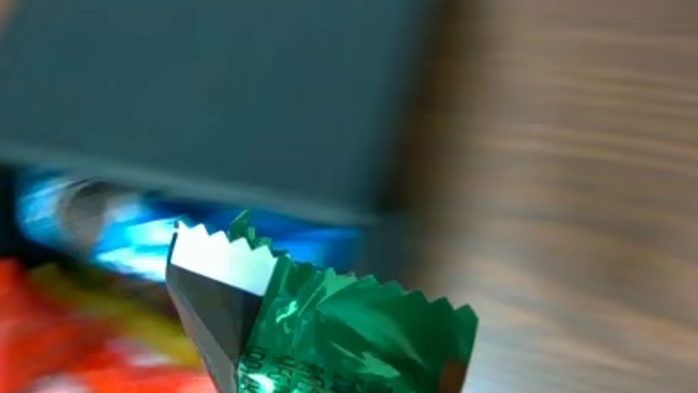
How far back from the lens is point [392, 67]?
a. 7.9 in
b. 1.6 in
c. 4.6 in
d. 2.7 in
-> a. 7.9 in
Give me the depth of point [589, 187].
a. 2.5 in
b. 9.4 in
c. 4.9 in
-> b. 9.4 in
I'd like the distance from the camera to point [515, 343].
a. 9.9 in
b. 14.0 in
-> a. 9.9 in
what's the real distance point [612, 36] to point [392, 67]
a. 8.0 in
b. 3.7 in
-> b. 3.7 in
